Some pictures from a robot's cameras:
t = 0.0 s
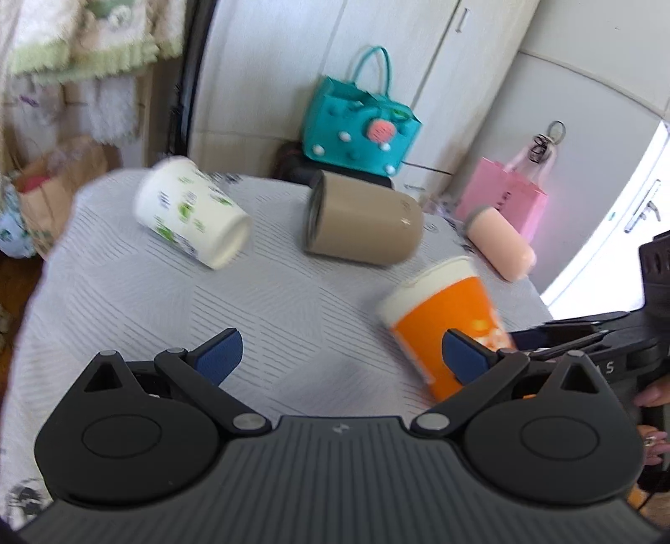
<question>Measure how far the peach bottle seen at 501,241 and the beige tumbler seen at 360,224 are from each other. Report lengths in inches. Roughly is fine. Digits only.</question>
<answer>10</answer>
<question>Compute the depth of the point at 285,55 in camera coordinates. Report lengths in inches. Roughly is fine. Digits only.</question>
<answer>29</answer>
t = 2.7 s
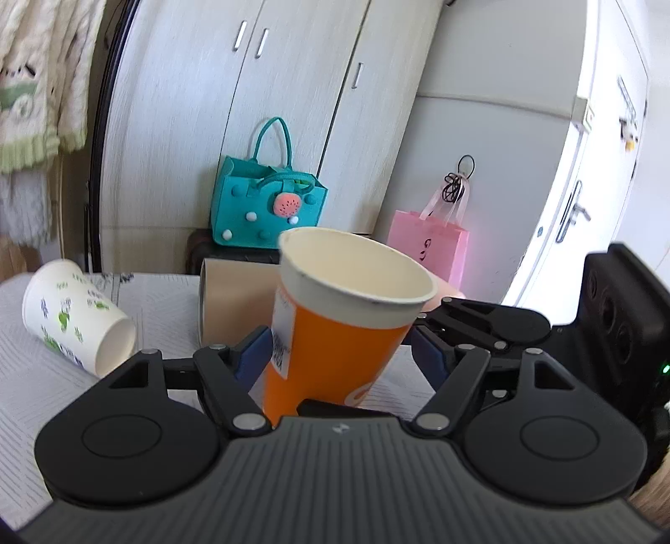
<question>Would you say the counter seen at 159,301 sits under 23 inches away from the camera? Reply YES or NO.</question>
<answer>YES</answer>
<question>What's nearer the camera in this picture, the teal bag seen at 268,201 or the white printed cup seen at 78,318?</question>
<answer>white printed cup</answer>
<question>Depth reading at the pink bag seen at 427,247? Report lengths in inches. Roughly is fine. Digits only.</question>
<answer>40</answer>
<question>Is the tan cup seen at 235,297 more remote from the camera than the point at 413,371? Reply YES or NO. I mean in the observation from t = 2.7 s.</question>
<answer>NO</answer>
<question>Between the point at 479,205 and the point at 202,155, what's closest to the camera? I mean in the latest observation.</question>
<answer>point at 202,155</answer>
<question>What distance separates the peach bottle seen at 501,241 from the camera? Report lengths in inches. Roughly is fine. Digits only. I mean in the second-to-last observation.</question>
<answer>16</answer>
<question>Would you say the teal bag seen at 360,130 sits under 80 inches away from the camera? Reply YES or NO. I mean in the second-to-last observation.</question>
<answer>YES</answer>
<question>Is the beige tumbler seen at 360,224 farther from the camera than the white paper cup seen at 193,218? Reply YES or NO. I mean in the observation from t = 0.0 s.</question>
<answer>YES</answer>
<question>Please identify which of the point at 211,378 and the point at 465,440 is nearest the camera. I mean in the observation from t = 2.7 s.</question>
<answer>point at 465,440</answer>
